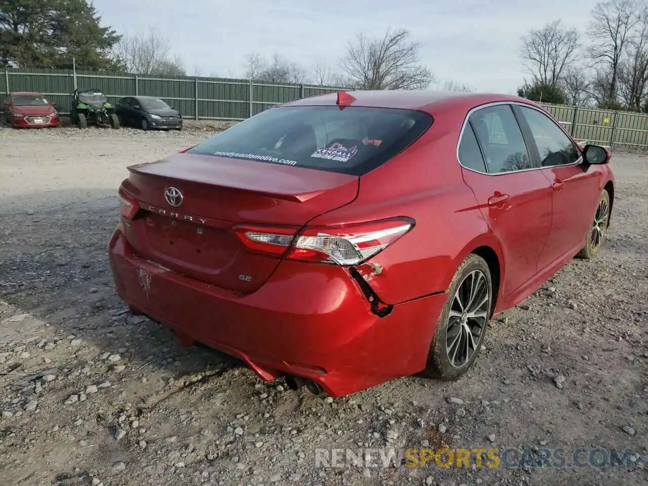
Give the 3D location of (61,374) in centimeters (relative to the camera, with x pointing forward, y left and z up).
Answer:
(303, 146, -73)

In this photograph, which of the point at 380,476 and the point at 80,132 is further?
the point at 80,132

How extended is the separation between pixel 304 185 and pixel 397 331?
0.78m

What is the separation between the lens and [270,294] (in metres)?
2.31

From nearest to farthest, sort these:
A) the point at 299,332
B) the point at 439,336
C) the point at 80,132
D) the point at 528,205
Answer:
1. the point at 299,332
2. the point at 439,336
3. the point at 528,205
4. the point at 80,132

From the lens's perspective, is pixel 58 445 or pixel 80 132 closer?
pixel 58 445

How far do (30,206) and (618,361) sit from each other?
21.8 feet

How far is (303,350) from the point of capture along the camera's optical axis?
2.31 meters

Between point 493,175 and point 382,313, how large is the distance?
131 cm

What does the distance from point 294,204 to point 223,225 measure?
36 centimetres

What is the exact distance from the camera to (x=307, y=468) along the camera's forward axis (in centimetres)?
238

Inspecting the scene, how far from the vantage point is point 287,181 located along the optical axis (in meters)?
2.49

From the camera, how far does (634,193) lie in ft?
33.9

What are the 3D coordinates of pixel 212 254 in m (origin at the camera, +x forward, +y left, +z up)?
(2.52, 0.51, -0.05)

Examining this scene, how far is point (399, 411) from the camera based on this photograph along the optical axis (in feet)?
9.16

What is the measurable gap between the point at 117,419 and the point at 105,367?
54 cm

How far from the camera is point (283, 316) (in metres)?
2.28

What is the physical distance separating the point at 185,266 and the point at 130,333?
45.0 inches

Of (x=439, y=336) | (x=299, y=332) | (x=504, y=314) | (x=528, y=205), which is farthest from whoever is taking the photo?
(x=504, y=314)

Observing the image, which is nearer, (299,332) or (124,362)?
(299,332)

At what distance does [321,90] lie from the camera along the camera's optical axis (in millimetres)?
29078

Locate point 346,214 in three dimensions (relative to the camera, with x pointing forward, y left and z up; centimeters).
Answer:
(230, -9, 12)

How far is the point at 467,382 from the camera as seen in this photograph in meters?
3.09
